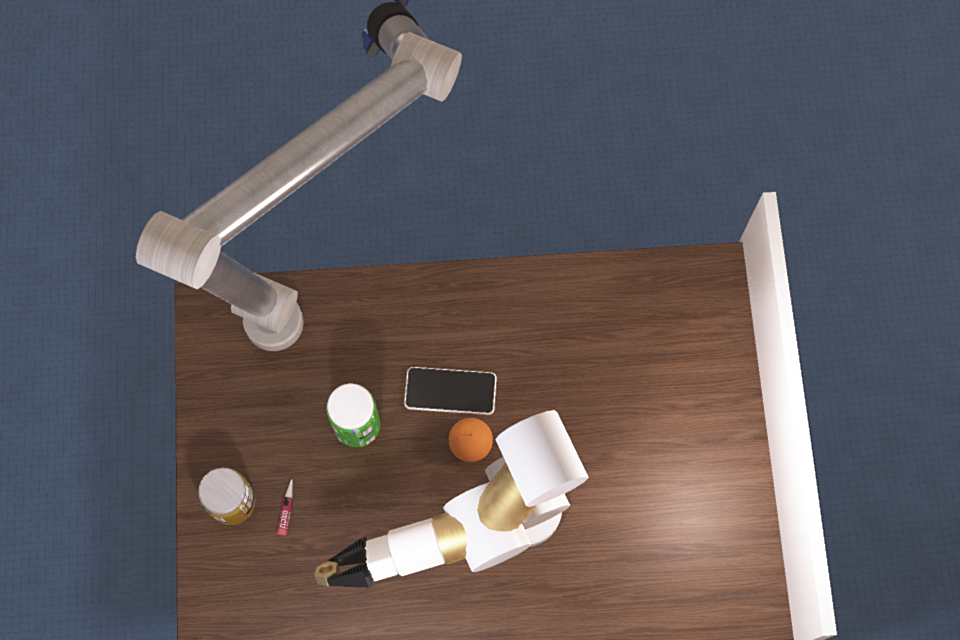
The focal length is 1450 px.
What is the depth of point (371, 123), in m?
1.983
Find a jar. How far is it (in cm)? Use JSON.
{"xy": [227, 496], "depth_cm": 223.6}
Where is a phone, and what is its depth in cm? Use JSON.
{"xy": [450, 390], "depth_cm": 238.1}
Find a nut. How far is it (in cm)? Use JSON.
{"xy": [326, 572], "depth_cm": 208.7}
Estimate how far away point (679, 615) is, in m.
2.282
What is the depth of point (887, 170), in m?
3.370
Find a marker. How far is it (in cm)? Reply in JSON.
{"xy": [285, 511], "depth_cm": 231.4}
